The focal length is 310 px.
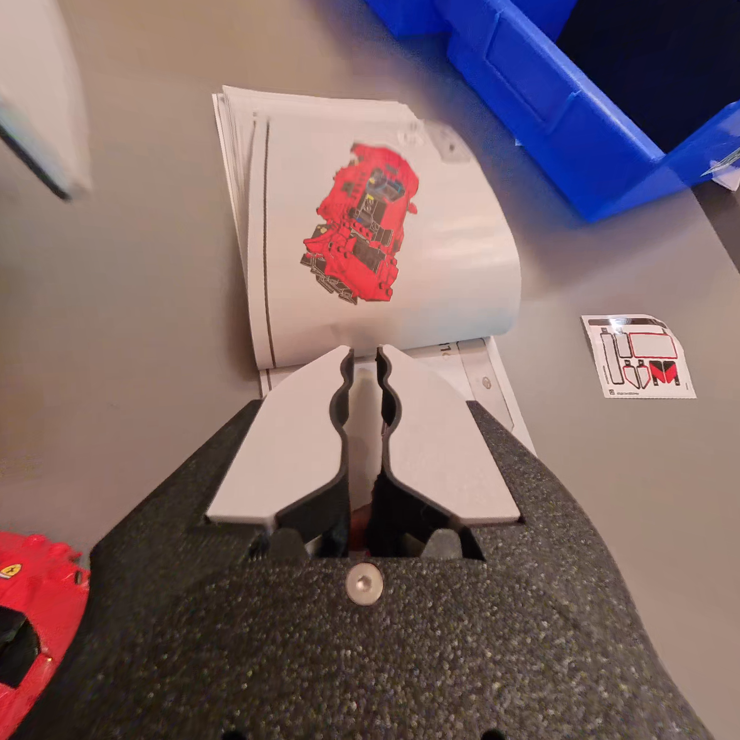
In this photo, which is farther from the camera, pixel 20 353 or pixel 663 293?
pixel 663 293

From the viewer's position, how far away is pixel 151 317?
14.5 cm

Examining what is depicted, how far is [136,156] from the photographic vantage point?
0.173 metres

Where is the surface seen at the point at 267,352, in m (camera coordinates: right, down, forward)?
(-0.046, -0.008, 0.140)

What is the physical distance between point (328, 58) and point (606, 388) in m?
0.304

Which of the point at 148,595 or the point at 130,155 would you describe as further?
the point at 130,155

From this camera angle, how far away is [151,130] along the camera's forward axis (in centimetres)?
18.1

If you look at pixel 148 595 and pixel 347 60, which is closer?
pixel 148 595

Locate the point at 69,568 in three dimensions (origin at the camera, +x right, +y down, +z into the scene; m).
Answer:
(-0.089, 0.059, 0.092)

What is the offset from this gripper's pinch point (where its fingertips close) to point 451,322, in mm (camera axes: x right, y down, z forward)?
(42, -15, 10)

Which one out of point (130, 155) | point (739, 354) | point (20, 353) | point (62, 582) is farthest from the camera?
point (739, 354)

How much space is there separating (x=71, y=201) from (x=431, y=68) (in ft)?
0.909

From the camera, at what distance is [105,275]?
14.7 centimetres

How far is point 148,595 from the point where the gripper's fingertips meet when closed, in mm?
109

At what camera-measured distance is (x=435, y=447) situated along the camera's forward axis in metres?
0.080

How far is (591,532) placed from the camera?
6.2 centimetres

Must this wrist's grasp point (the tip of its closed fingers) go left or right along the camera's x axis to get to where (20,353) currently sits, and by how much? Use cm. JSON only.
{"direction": "left", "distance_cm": 14.4}

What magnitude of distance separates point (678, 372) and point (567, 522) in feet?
0.663

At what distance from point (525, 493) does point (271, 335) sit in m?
0.113

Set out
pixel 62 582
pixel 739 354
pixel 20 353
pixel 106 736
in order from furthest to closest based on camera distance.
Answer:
pixel 739 354 → pixel 20 353 → pixel 62 582 → pixel 106 736

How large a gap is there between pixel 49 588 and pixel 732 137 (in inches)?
14.36

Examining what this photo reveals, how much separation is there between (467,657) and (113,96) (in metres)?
0.297

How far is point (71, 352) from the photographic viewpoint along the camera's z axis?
133 mm

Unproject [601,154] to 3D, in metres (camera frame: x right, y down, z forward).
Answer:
(0.132, -0.123, 0.177)

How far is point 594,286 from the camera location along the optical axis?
0.677ft

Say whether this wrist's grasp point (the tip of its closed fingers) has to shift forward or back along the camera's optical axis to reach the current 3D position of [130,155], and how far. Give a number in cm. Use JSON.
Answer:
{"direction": "forward", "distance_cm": 2.8}

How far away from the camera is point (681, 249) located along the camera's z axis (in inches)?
9.32
